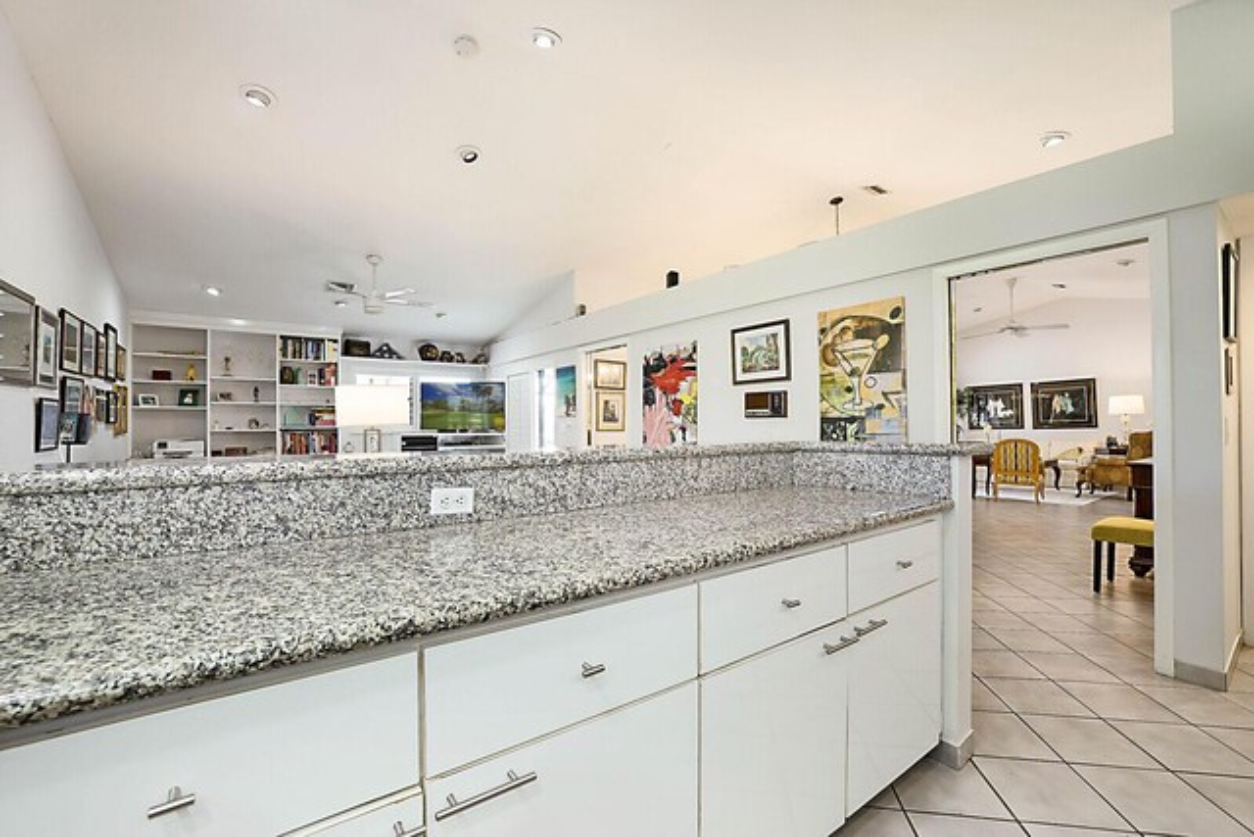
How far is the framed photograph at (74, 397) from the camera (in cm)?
328.1
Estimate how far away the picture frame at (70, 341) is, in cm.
334.4
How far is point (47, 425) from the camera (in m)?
2.85
